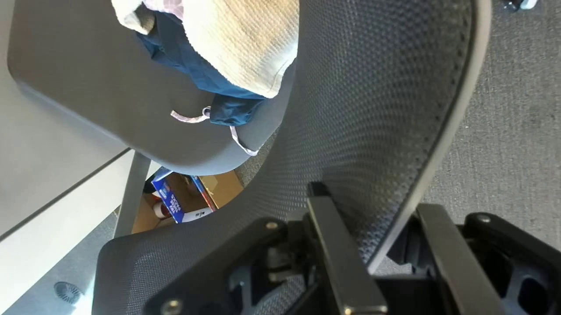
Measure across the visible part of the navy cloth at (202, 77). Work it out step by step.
Physical size ≈ 19.1 cm
Endpoints: (151, 30), (249, 120)
Apparent size = √((249 - 151)² + (120 - 30)²) = 133 px
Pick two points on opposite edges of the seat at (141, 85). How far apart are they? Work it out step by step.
Physical size ≈ 42.3 cm
Endpoints: (13, 18), (230, 132)
Apparent size = √((230 - 13)² + (132 - 18)²) = 245 px
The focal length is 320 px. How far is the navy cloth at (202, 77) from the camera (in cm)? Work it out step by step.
Depth = focal length × physical size / apparent size = 320 × 19.1 / 133 = 46.0 cm
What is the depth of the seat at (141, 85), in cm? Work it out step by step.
Depth = focal length × physical size / apparent size = 320 × 42.3 / 245 = 55.2 cm
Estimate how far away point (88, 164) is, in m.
0.785
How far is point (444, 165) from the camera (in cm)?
134.6
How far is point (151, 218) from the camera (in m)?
1.508
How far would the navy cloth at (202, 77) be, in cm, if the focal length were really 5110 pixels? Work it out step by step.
Depth = focal length × physical size / apparent size = 5110 × 19.1 / 133 = 733.8 cm
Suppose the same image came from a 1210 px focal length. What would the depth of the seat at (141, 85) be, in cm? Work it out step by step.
Depth = focal length × physical size / apparent size = 1210 × 42.3 / 245 = 208.9 cm
